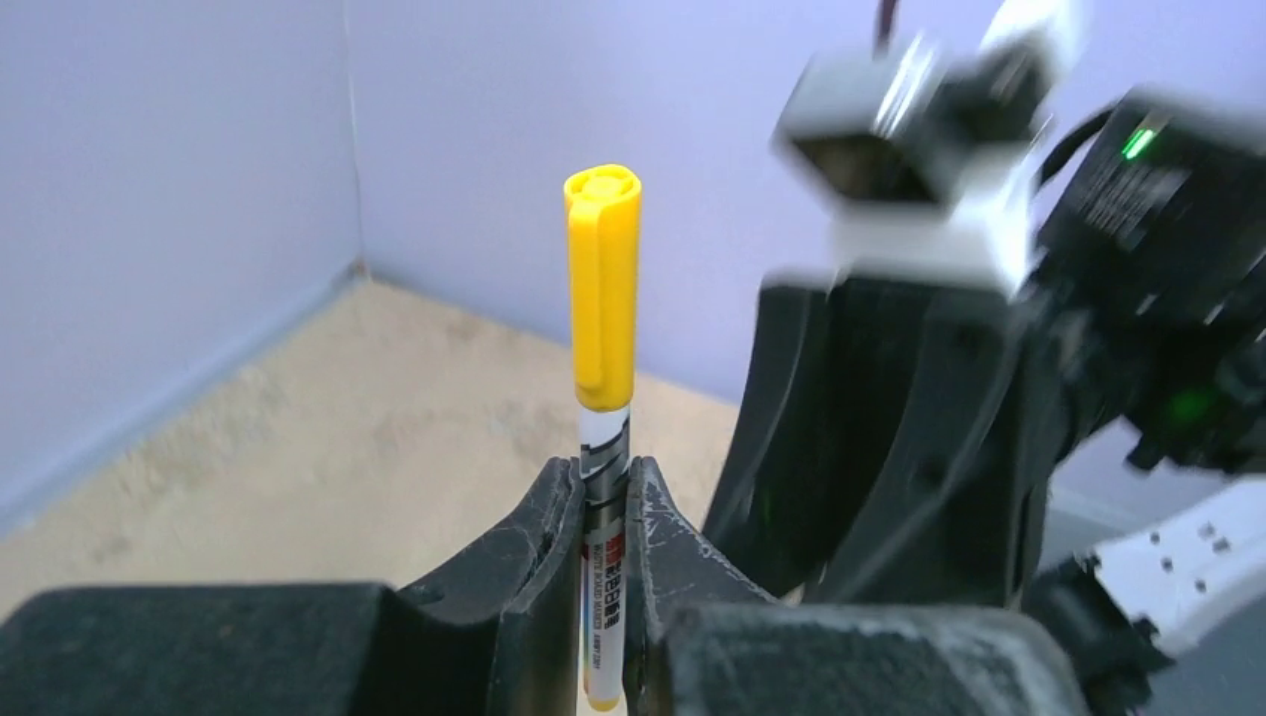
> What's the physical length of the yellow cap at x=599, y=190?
close to 1.7 inches
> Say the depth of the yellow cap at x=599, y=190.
Somewhere near 4.1 inches.
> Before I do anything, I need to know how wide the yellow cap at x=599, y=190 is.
0.4 inches
